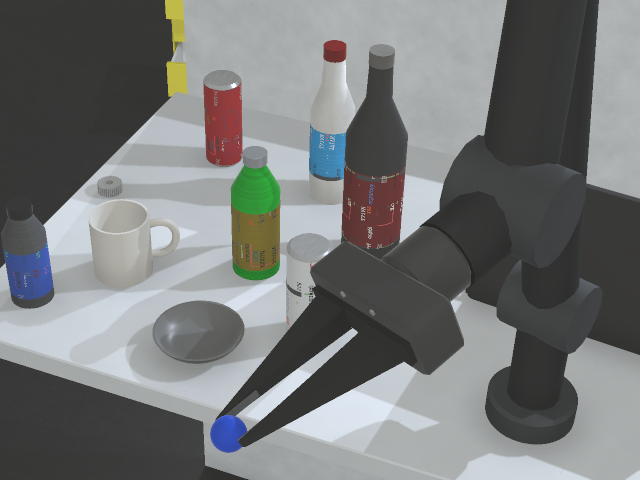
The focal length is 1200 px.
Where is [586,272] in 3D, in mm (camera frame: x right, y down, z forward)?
(308, 38, 1385)

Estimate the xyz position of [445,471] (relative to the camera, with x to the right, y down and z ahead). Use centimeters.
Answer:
(13.3, 24.6, 127.6)

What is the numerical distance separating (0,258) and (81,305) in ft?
5.42

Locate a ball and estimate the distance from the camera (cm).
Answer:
[227, 433], 80.1 cm

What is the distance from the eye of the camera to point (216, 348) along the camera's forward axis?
1416 mm

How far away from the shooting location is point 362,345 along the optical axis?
823mm

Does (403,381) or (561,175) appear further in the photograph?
(403,381)

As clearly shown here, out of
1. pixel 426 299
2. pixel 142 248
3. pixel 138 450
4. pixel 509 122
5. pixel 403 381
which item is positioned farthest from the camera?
pixel 138 450

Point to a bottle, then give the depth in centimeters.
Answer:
(375, 163), 144.2 centimeters

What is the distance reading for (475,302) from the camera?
150.2 cm

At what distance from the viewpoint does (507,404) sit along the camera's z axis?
4.295 ft

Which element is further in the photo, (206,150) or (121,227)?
(206,150)

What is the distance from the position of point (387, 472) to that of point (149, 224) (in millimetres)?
441

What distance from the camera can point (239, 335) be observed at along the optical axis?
4.633ft

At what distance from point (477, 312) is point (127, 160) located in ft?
1.89

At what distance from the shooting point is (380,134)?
4.683ft

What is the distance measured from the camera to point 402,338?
81.4 cm

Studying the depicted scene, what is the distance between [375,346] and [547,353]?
482 millimetres

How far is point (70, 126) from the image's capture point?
3561mm
